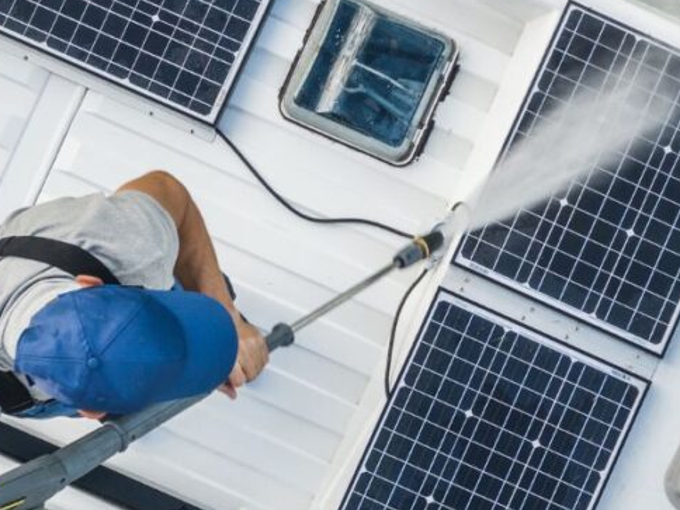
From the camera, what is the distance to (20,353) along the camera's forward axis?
3192mm

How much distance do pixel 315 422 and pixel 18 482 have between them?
139cm

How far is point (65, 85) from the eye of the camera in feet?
14.9

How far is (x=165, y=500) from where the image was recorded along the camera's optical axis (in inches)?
163

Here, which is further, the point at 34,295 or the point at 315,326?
the point at 315,326

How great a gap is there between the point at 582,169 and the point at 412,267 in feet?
2.72

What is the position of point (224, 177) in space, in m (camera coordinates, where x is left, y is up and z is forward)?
(0.49, 0.33, 4.45)

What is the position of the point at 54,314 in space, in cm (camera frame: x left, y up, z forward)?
(86, -18, 318)

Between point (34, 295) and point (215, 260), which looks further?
point (215, 260)

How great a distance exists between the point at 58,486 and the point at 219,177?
5.06 feet

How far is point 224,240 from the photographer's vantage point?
4.46 meters

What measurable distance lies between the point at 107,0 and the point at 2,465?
196 centimetres

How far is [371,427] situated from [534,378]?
0.68 m

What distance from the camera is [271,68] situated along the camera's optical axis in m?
4.46

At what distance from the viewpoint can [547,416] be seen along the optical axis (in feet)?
13.0

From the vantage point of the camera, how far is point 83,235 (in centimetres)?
349

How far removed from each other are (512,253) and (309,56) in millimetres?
1207

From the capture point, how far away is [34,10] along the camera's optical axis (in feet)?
14.5

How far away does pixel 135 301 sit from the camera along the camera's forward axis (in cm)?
317

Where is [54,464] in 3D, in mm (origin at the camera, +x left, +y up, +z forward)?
(926, -685, 3412)
